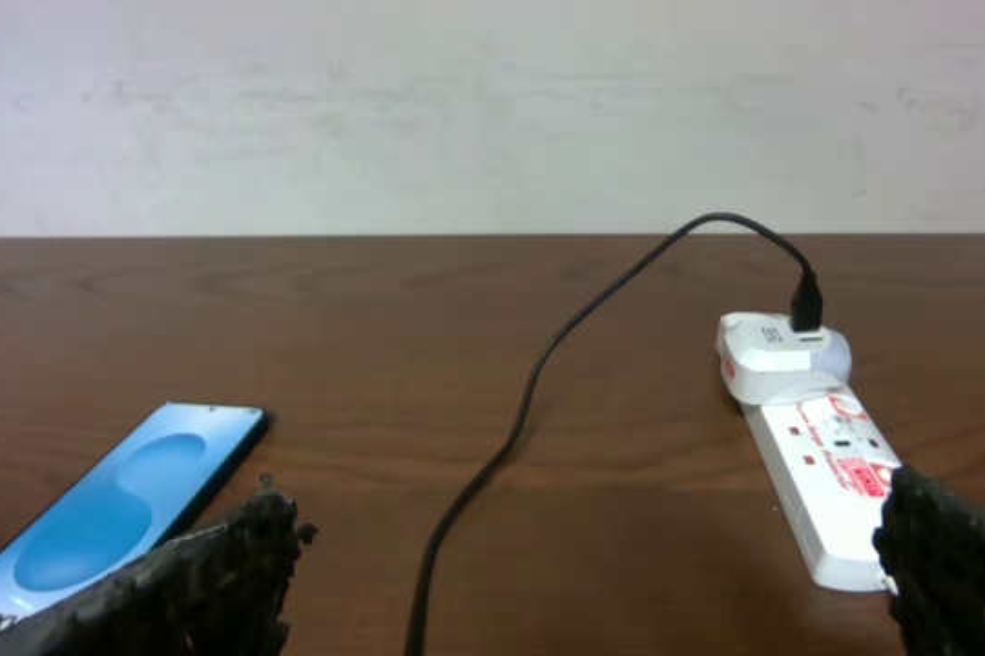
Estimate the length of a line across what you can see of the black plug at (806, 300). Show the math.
Physical size ≈ 3.3 cm
Opposite edges: (806, 272), (806, 330)
Apparent size = 330 - 272 = 58 px
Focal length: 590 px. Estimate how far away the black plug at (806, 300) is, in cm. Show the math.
Distance = focal length × physical size / apparent size = 590 × 3.3 / 58 = 33.6 cm
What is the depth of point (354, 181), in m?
0.587
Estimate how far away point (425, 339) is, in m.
0.446
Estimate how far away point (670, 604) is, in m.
0.260
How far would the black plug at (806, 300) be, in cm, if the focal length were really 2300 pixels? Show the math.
Distance = focal length × physical size / apparent size = 2300 × 3.3 / 58 = 130.9 cm
